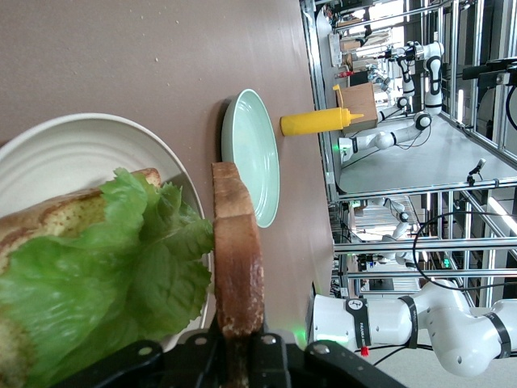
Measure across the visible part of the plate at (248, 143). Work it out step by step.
Physical size ~ 19.0 cm
Opposite edges: (239, 94), (262, 227)
Size in the image = sqrt((262 - 239)**2 + (227 - 94)**2) = 135 px
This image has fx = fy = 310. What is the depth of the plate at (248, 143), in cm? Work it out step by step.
Distance from the camera = focal length * physical size / size in the image = 310 * 19.0 / 135 = 43.6 cm
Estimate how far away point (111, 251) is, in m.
0.154
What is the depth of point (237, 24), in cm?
49.9
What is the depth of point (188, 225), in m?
0.179
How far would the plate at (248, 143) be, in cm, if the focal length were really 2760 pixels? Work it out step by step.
Distance from the camera = focal length * physical size / size in the image = 2760 * 19.0 / 135 = 388.4 cm
